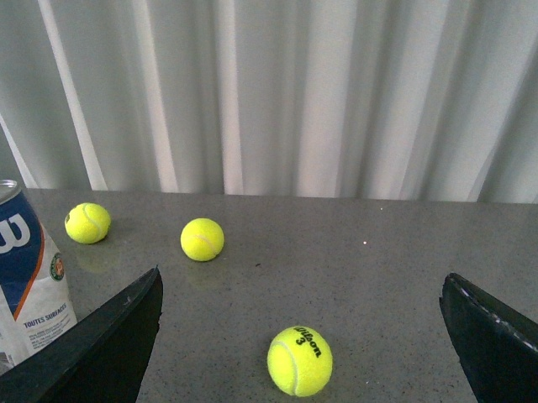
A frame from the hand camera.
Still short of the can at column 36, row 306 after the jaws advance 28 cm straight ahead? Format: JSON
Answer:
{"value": false}
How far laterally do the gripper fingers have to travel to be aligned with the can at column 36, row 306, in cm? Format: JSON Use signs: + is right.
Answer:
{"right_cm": -20.3}
